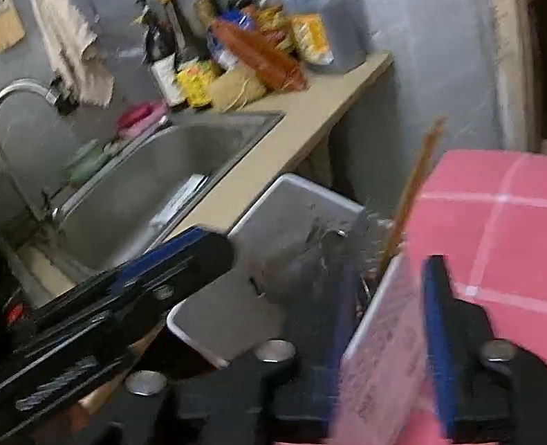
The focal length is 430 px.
**What's the distance to the point at column 165, row 383 from the camera position in centimeters?**
7.9

**Seen from the camera, which is farther off, the point at column 310, row 345 or the point at column 516, row 373?**
point at column 310, row 345

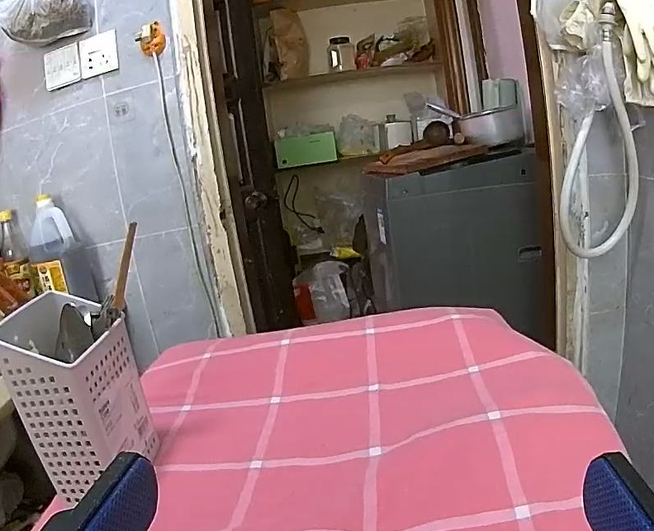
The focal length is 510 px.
**What's the distance to the point at column 278, row 15 from the camera position in centimeters?**
203.8

**Seen from the camera, which is farther off, the point at column 638, row 149 or the point at column 191, row 295?**
point at column 191, row 295

